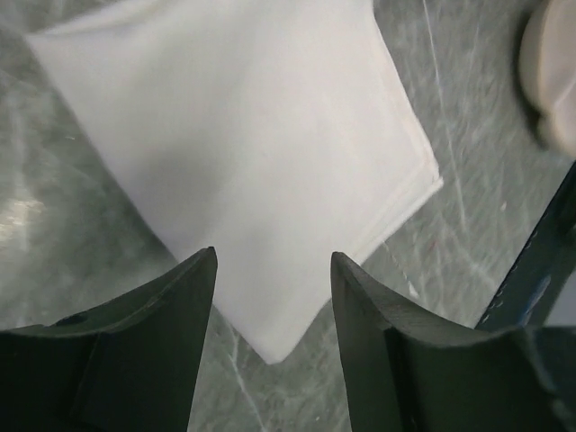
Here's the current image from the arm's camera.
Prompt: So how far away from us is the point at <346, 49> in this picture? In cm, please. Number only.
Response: 29.2

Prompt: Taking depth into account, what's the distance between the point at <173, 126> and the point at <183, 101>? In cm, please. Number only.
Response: 1.8

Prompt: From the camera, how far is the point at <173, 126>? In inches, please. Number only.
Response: 8.8

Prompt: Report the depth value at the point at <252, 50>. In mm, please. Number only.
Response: 249

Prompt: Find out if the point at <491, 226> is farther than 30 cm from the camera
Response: Yes

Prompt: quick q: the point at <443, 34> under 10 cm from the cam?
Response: No

